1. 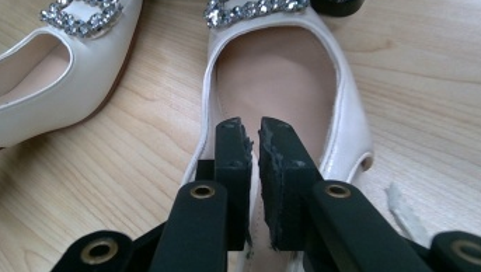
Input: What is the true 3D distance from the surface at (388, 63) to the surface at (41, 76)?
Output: 9.8 inches
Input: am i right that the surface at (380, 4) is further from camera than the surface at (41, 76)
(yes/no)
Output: No
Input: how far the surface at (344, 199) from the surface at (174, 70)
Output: 6.7 inches
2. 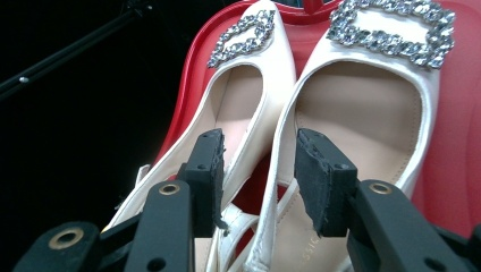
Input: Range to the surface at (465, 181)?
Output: 5.3 inches
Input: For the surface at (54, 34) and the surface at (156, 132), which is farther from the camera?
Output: The surface at (156, 132)
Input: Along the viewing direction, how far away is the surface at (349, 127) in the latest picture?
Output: 6.3 inches
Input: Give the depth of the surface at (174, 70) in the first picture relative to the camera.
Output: 8.4 inches
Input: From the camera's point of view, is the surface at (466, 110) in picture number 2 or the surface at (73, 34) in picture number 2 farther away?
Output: The surface at (73, 34) in picture number 2
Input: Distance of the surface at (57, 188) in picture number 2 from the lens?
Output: 40.0 inches
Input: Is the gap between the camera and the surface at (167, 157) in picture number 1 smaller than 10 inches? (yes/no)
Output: Yes
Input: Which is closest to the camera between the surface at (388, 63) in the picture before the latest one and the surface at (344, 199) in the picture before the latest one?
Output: The surface at (344, 199) in the picture before the latest one
